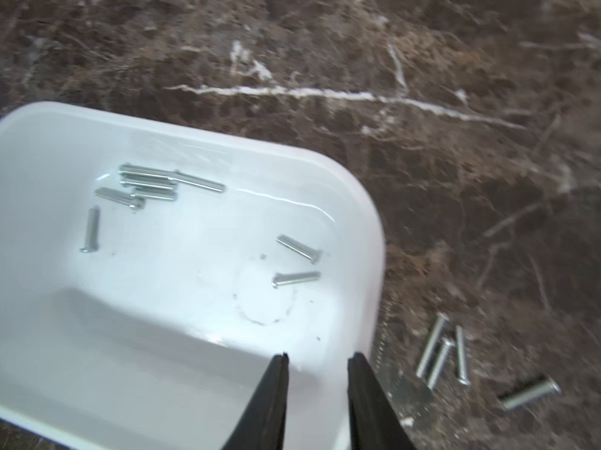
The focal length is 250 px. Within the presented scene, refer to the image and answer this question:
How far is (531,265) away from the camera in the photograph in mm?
161

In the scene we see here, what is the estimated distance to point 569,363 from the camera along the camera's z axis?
6.00 inches

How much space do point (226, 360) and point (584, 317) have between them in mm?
240

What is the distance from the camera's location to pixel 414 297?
172mm

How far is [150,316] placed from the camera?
20.1cm

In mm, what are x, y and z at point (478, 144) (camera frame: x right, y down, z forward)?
(127, -53, 174)

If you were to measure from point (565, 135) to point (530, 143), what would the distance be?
23 mm

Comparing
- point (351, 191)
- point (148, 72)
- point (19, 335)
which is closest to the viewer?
point (351, 191)

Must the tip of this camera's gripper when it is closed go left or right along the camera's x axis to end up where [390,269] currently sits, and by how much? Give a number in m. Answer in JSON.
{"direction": "right", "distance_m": 0.059}

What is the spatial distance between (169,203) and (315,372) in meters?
0.164

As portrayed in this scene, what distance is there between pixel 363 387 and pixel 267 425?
0.097ft

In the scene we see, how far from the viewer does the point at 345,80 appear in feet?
0.639

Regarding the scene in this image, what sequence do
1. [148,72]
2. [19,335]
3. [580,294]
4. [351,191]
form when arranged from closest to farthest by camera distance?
[351,191], [580,294], [19,335], [148,72]

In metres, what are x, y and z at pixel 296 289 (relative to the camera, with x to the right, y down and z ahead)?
(-0.002, 0.044, 0.183)

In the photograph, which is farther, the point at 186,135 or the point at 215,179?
the point at 215,179

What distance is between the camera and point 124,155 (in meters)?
0.210

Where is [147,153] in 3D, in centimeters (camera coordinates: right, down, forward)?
(-12.1, -5.3, 20.7)

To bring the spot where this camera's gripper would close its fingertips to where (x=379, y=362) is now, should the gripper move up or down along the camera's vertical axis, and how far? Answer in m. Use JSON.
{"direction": "down", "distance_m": 0.038}

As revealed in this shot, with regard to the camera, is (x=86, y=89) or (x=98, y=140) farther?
(x=86, y=89)

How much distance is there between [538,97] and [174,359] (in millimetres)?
312

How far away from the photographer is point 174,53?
0.223m

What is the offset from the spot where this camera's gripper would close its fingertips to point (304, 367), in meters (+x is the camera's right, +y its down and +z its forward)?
(-0.003, 0.043, 0.083)

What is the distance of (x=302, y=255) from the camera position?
18.5 centimetres

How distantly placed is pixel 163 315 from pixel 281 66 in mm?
205

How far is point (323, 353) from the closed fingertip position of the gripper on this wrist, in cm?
8.9

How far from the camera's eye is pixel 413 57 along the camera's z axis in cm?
18.7

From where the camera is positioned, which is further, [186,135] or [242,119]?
[242,119]
